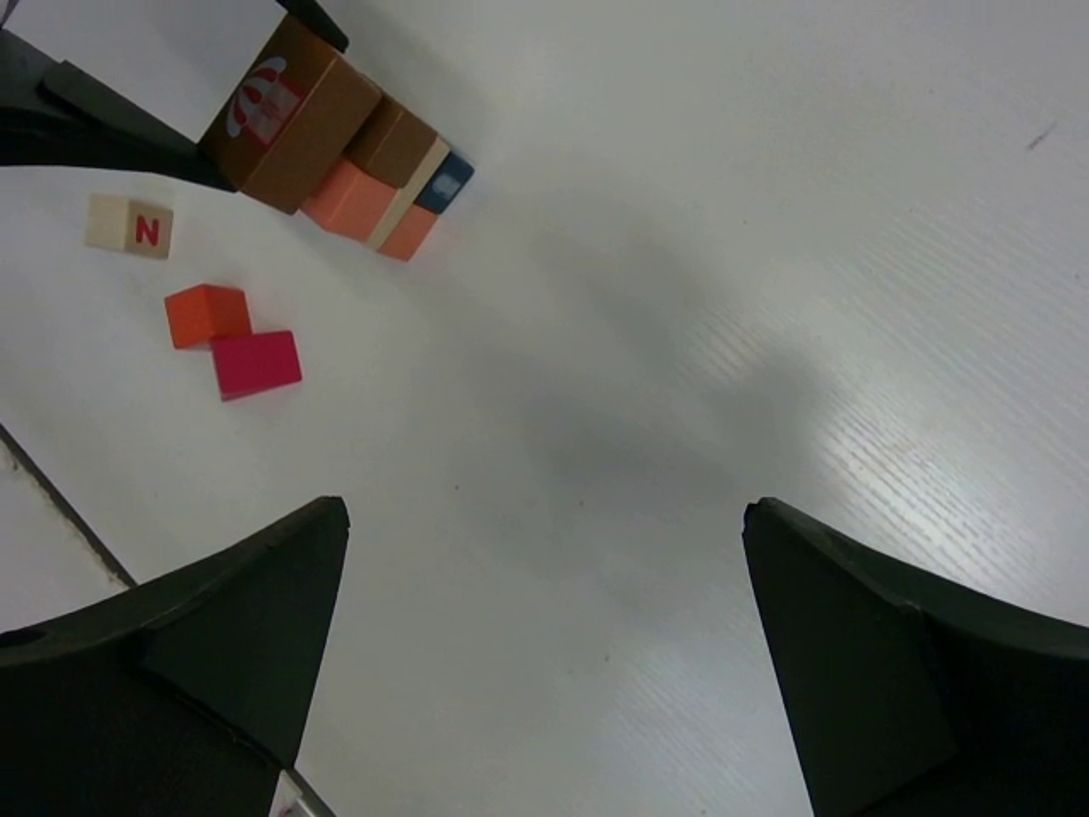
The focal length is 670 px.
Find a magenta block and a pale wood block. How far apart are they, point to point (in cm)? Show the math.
Magenta block: pixel (256, 365), depth: about 36.2 cm
Pale wood block: pixel (123, 225), depth: about 36.8 cm
Offset across the image: about 11.0 cm
Depth offset = 36.8 - 36.2 = 0.6 cm
Straight-line distance = sqrt(offset across the image^2 + depth offset^2) = sqrt(11.0^2 + 0.6^2) = 11.0 cm
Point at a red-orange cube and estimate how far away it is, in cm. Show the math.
Position in the image: (201, 314)
Edge pixels: (201, 284), (212, 338)
Span in pixels = sqrt((212 - 201)^2 + (338 - 284)^2) = 55 px
Actual span: about 2.9 cm
Depth = focal length * actual span / span in pixels = 670 * 2.9 / 55 = 35.3 cm
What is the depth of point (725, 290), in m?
0.304
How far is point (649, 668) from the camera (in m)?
0.322
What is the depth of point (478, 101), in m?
0.335
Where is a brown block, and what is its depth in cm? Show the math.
Position in the image: (296, 109)
Edge pixels: (238, 188), (336, 53)
Span in pixels = sqrt((336 - 238)^2 + (188 - 53)^2) = 167 px
Actual span: about 5.8 cm
Depth = focal length * actual span / span in pixels = 670 * 5.8 / 167 = 23.3 cm
